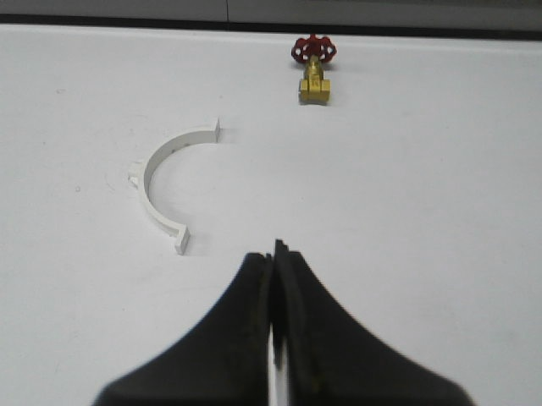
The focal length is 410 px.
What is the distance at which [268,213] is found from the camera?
404mm

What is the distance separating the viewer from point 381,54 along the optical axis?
52.7 centimetres

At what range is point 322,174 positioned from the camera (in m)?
0.428

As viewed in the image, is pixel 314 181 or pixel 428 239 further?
pixel 314 181

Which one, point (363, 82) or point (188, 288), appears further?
point (363, 82)

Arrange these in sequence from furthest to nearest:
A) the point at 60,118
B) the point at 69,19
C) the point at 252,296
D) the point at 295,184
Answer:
the point at 69,19 > the point at 60,118 > the point at 295,184 > the point at 252,296

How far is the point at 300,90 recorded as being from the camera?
469 millimetres

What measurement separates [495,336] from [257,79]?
0.359 m

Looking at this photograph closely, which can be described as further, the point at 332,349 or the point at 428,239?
the point at 428,239

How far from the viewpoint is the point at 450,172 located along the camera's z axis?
431 millimetres

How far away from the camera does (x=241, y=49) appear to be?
20.81 inches

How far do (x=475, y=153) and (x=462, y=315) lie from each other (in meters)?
0.178

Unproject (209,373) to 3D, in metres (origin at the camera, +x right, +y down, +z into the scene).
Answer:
(-0.009, 0.028, 0.062)

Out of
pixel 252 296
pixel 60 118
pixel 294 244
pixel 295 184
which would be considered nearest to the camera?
pixel 252 296

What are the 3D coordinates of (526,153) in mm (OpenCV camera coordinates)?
(270, -33, 444)

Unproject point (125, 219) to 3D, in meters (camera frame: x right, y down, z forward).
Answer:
(-0.139, 0.034, 0.398)

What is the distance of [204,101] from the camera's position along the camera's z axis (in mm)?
480

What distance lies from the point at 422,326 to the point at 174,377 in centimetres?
33.4

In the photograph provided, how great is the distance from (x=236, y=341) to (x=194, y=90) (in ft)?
1.463

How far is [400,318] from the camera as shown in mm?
352

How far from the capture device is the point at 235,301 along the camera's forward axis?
3.58 inches

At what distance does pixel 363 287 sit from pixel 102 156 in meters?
0.293

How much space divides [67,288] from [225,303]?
1.063 ft
